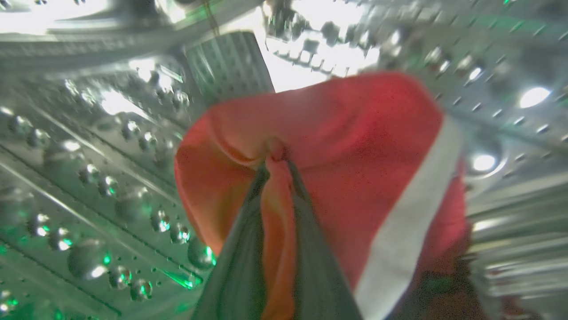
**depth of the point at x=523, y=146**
The depth of the point at x=523, y=146 is 22.5 centimetres.

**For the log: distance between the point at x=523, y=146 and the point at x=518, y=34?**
The point at x=523, y=146 and the point at x=518, y=34 sit about 11.8 centimetres from each other.

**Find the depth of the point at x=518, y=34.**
The depth of the point at x=518, y=34 is 20.2 centimetres.

